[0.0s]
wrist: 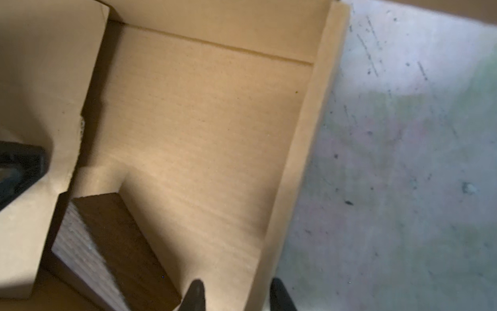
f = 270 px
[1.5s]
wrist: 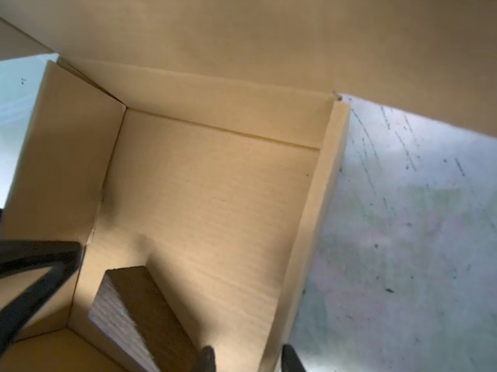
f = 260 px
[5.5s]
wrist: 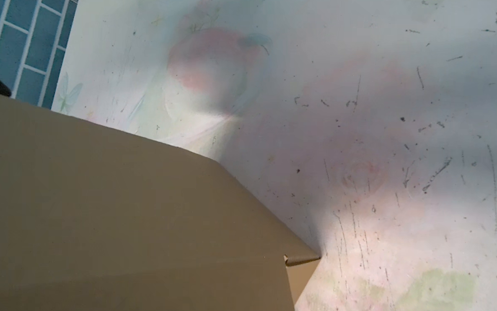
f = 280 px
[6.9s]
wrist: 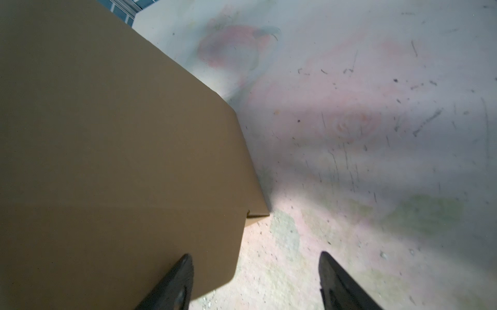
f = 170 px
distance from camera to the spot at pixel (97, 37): 9.6 cm
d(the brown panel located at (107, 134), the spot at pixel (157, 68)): 7.5 cm
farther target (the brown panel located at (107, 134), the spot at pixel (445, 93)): the spot at pixel (445, 93)
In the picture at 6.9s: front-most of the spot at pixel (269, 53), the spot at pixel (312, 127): the spot at pixel (312, 127)
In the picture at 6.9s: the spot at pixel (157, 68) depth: 13.1 cm
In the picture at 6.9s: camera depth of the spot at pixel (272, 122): 22.8 cm
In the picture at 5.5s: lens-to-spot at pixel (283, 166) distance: 26.0 cm
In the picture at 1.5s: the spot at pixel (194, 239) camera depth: 15.1 cm
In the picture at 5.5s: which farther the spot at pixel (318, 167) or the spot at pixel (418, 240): the spot at pixel (318, 167)
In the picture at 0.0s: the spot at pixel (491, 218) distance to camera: 10.5 cm
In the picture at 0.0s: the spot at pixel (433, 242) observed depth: 11.0 cm
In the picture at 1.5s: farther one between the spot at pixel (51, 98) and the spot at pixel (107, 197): the spot at pixel (107, 197)
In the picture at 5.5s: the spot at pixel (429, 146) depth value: 17.8 cm
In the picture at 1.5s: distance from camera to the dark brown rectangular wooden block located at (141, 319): 12.8 cm
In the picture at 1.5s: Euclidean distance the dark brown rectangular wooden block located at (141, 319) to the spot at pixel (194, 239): 4.7 cm
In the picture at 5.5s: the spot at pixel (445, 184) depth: 16.6 cm
